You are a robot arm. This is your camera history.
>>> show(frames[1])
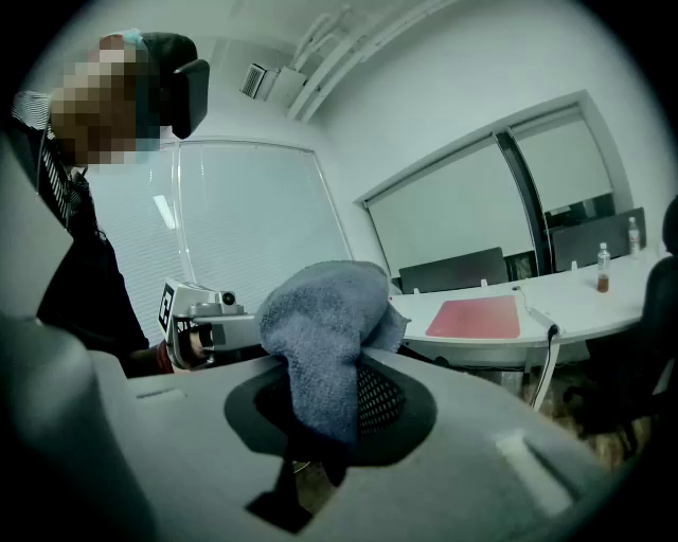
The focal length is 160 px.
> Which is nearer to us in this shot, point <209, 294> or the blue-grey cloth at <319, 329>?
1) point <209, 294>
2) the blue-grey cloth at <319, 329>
2
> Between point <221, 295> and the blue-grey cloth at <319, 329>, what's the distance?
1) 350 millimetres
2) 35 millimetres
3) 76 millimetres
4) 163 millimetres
4
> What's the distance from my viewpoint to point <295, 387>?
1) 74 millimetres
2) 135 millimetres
1
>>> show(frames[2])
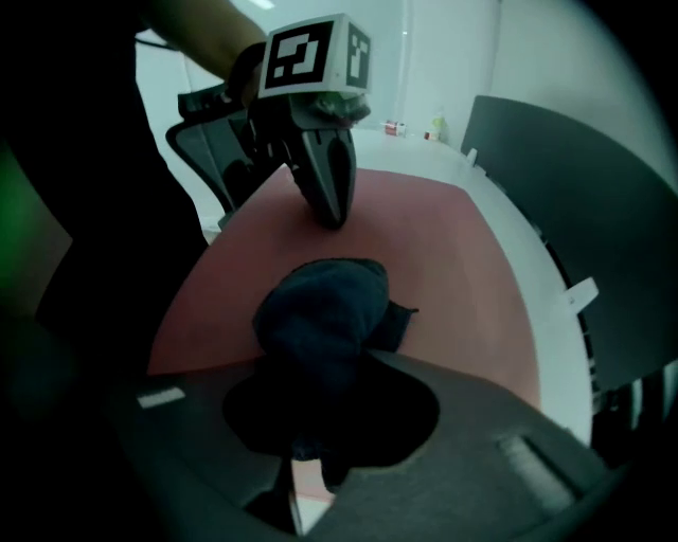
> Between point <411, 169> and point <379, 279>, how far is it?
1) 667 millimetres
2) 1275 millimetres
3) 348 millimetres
3
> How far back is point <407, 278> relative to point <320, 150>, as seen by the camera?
29 millimetres.
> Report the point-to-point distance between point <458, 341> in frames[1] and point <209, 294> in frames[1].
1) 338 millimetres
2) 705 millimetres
2
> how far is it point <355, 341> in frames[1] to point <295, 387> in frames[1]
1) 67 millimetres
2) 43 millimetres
2
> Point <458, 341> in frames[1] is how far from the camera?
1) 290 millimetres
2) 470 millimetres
2
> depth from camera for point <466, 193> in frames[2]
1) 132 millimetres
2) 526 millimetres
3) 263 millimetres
3
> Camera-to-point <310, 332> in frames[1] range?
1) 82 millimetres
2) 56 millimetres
1
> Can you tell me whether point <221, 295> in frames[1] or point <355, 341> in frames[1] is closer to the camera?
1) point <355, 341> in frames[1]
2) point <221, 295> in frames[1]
1
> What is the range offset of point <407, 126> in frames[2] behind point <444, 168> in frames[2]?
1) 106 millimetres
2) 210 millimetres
2
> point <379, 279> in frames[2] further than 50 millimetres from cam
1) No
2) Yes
2
